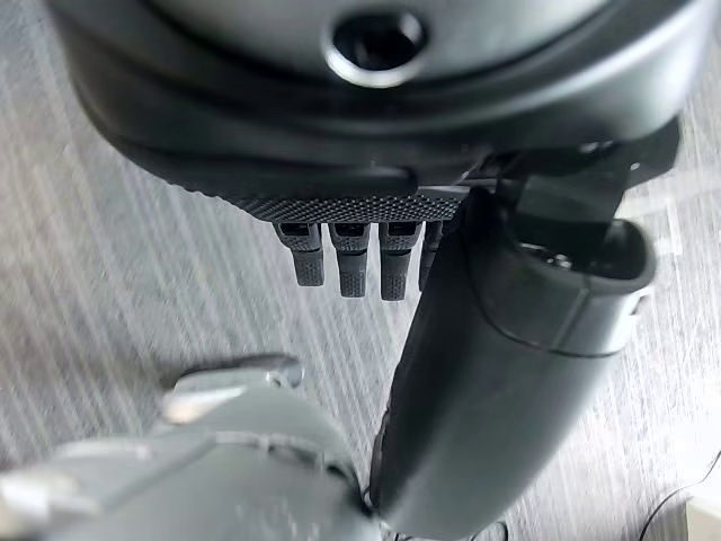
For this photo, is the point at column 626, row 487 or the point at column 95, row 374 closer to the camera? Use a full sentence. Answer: Comparing the point at column 626, row 487 and the point at column 95, row 374, the smaller distance from the camera belongs to the point at column 95, row 374.
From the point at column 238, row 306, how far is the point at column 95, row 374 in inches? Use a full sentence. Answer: Measured in 3D, the distance from the point at column 238, row 306 to the point at column 95, row 374 is 9.0 in.
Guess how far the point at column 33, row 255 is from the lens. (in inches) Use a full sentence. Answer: The distance between the lens and the point at column 33, row 255 is 19.3 in.
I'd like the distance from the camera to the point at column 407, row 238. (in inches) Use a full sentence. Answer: From the viewpoint of this photo, the point at column 407, row 238 is 4.9 in away.
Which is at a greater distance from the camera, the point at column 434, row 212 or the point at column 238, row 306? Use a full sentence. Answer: Depth comparison of the point at column 434, row 212 and the point at column 238, row 306: the farther is the point at column 238, row 306.
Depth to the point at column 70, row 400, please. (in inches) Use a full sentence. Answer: The point at column 70, row 400 is at a depth of 20.2 in.
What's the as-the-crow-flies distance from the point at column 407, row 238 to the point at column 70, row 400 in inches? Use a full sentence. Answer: The point at column 407, row 238 and the point at column 70, row 400 sit about 25.4 in from each other.
